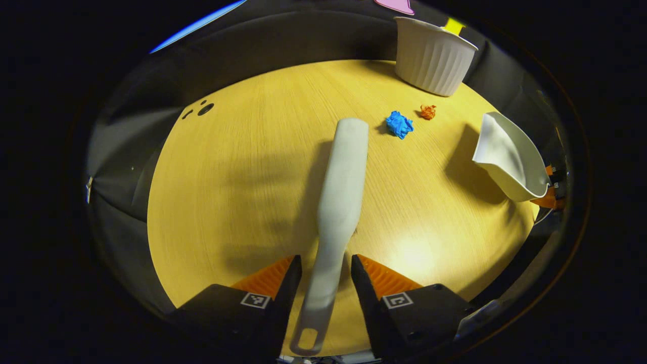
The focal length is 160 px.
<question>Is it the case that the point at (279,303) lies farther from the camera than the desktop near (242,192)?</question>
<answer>no</answer>
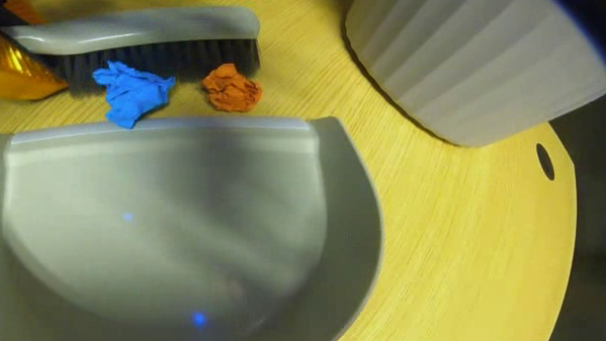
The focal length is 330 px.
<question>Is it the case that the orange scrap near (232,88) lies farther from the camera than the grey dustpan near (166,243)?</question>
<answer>yes</answer>
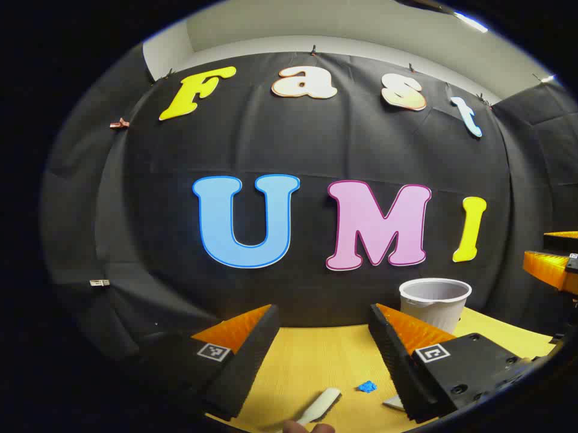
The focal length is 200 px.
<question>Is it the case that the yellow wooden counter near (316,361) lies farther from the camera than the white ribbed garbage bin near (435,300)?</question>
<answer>yes</answer>
